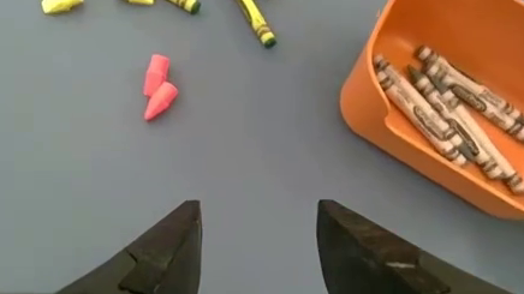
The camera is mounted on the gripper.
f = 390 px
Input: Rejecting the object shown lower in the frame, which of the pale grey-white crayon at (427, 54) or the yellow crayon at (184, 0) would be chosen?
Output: The yellow crayon.
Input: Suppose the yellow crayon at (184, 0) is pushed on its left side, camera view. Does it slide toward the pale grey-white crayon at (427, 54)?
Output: Yes.
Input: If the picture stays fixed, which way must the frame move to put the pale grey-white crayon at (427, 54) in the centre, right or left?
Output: Right.
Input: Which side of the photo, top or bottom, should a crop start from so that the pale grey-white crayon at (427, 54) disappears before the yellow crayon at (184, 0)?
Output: Bottom.
